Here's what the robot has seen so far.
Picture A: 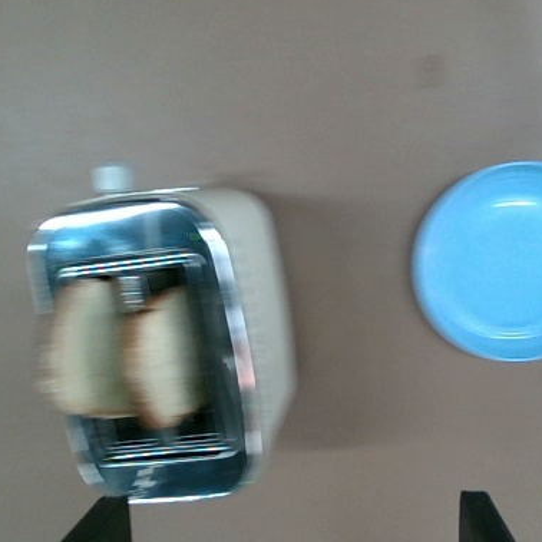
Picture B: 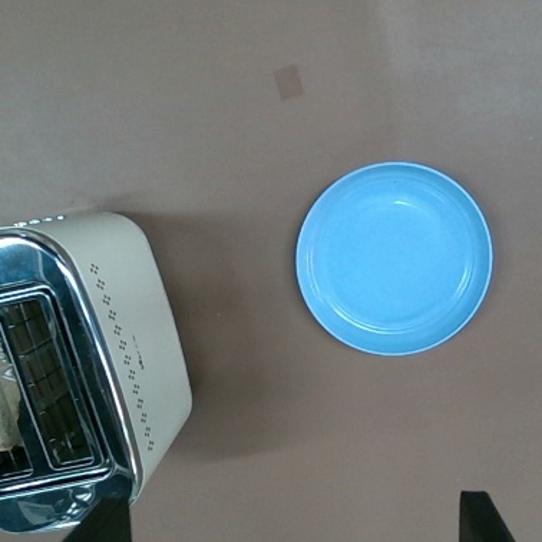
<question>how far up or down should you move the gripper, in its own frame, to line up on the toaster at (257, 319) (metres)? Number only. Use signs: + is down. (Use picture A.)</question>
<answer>-0.017</answer>
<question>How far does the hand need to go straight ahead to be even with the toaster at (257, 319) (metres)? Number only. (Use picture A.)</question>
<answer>0.301</answer>
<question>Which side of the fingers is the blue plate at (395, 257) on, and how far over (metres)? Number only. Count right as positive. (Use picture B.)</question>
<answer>0.073</answer>
